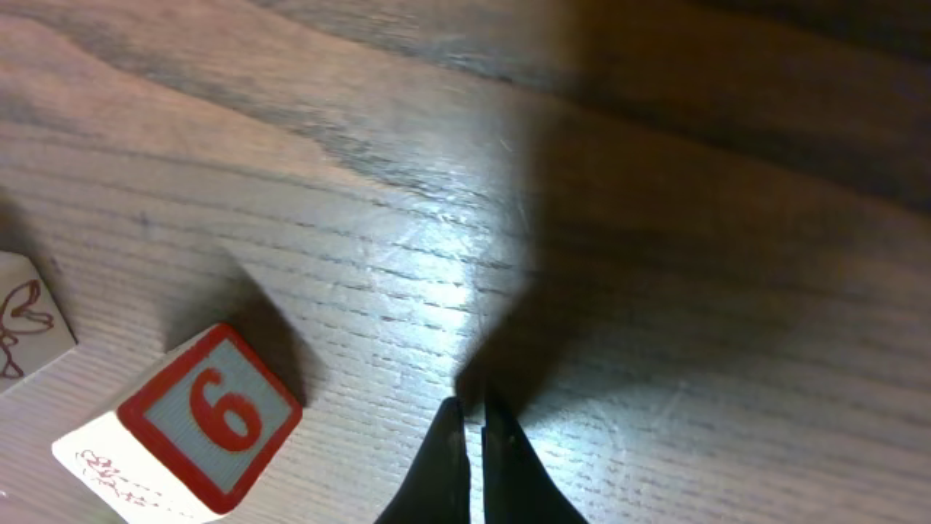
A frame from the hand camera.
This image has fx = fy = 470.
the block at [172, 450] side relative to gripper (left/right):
left
